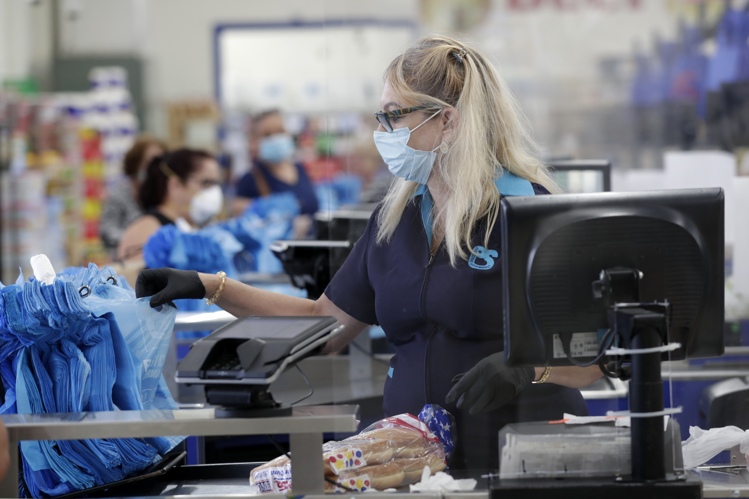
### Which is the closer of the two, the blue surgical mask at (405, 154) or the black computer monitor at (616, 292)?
The black computer monitor, by the look of it.

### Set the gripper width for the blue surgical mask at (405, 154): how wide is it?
Roughly 14.2 centimetres.

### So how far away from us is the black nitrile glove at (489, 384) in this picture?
162.4 centimetres or so.

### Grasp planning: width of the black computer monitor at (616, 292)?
The black computer monitor at (616, 292): about 33.2 centimetres.

